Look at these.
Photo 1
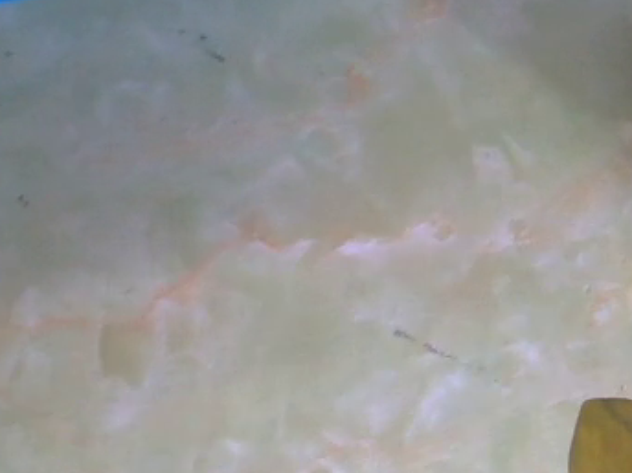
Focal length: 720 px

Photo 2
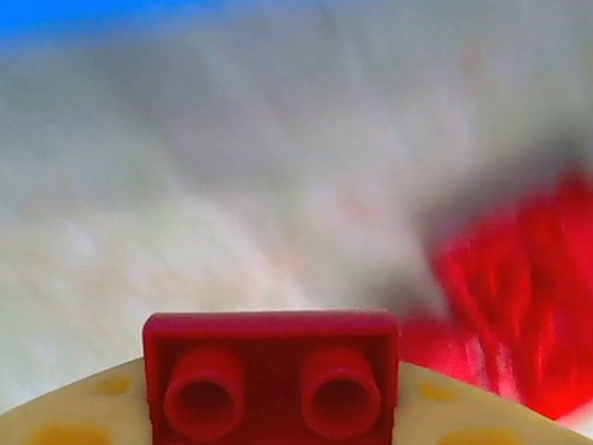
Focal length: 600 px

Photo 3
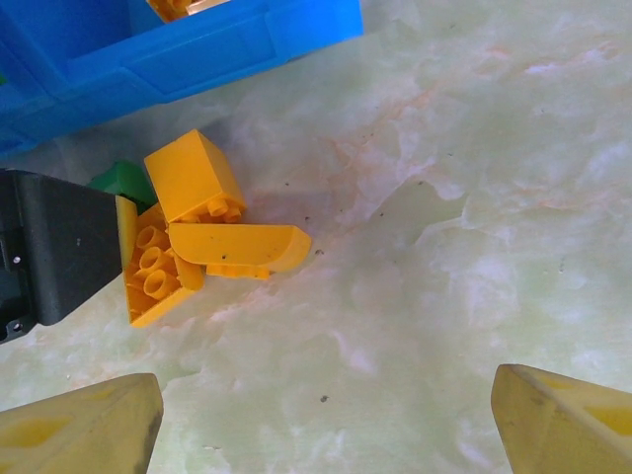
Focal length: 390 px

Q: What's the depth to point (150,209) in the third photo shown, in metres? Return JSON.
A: {"result_m": 0.199}
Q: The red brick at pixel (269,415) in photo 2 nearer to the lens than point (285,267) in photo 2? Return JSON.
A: {"result": true}
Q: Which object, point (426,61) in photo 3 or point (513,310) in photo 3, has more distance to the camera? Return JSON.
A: {"result": "point (426,61) in photo 3"}
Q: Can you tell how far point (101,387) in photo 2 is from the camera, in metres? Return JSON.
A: {"result_m": 0.082}
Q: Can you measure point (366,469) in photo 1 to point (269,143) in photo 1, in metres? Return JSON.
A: {"result_m": 0.109}
